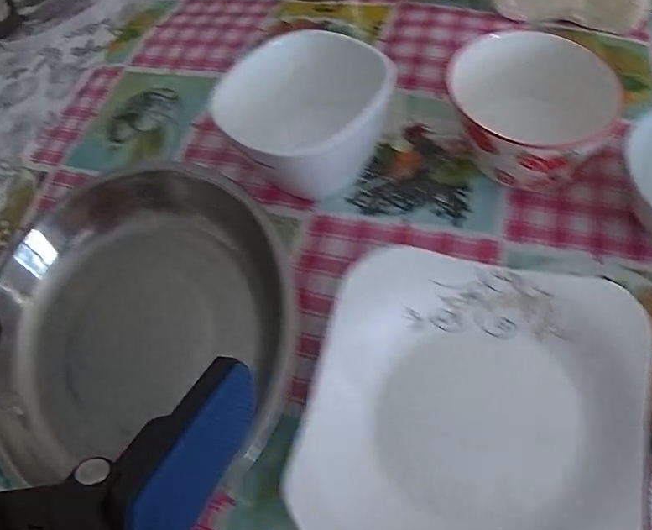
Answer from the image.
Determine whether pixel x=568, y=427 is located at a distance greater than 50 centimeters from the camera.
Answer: Nope
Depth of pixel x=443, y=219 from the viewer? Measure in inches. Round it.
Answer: Its depth is about 13 inches.
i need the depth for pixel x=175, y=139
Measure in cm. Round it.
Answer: Pixel x=175, y=139 sits about 40 centimeters away.
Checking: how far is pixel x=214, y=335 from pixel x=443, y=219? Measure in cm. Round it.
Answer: The distance is about 16 centimeters.
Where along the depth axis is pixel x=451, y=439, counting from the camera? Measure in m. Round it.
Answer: The camera is 0.25 meters from pixel x=451, y=439.
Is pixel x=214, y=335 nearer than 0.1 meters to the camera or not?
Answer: Nope
